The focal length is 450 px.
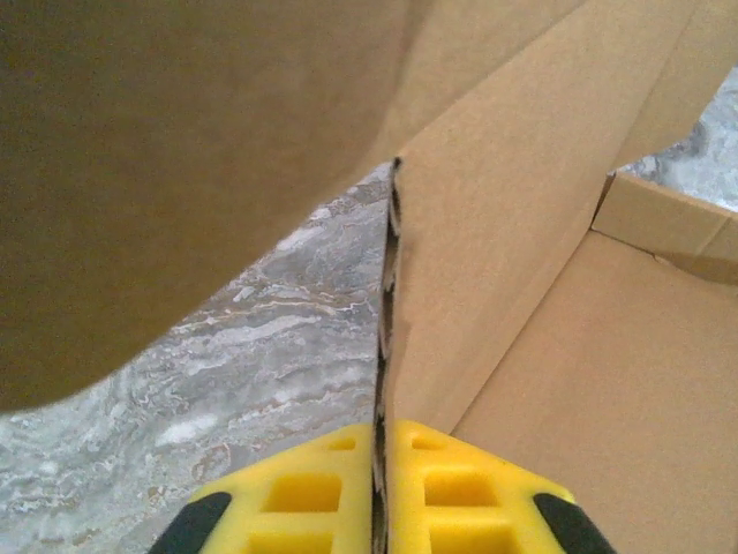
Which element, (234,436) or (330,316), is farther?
(330,316)

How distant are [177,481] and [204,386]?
0.054 meters

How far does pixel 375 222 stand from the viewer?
0.358 m

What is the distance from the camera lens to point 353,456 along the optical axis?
0.245 ft

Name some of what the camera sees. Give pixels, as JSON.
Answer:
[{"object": "paper box", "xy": [519, 231]}]

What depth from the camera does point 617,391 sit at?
26.1 centimetres

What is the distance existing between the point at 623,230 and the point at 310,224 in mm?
234

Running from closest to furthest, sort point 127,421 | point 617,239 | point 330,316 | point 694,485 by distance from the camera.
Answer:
point 694,485 → point 127,421 → point 330,316 → point 617,239

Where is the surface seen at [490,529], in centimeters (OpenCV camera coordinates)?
(1.5, 3.2, 5.8)

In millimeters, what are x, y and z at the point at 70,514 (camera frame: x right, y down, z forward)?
(-151, 117, 222)

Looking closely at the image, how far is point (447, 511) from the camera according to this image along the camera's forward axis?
5.9 centimetres

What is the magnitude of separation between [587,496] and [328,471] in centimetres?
20.8

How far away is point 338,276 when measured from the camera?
32.2 cm

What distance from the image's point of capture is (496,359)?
0.852 ft

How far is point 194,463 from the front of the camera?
23.7 cm

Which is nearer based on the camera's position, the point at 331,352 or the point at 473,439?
the point at 473,439

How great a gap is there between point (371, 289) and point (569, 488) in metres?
0.166

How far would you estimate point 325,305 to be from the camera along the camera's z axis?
1.002ft
